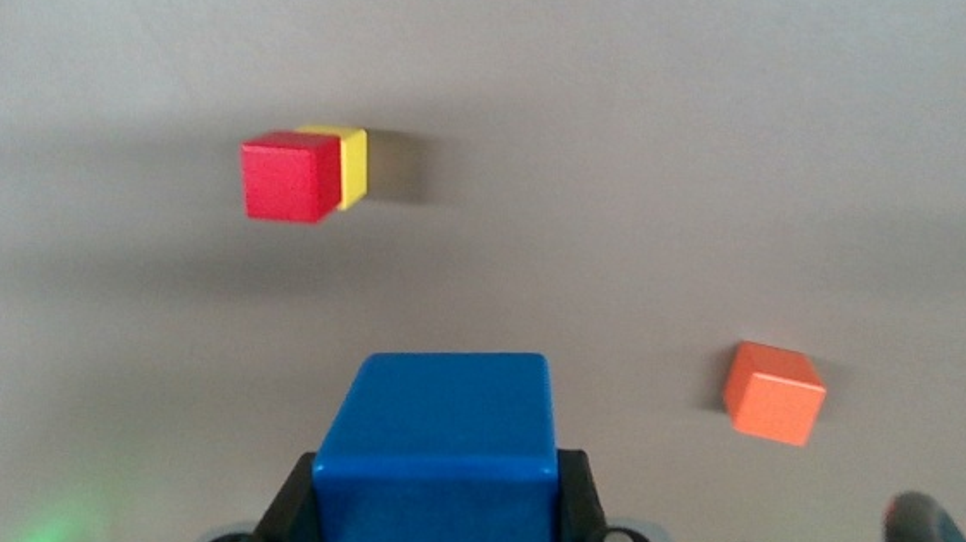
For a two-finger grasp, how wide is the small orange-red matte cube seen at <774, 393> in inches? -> 2.6
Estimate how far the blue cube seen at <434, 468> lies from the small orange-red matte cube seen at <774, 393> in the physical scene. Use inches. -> 15.6
